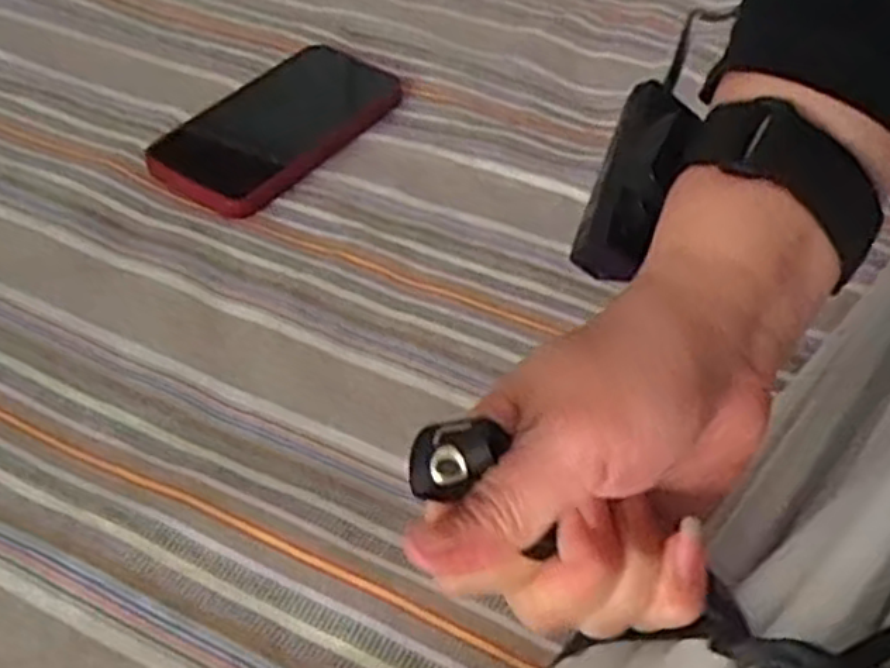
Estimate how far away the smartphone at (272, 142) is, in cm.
56.6
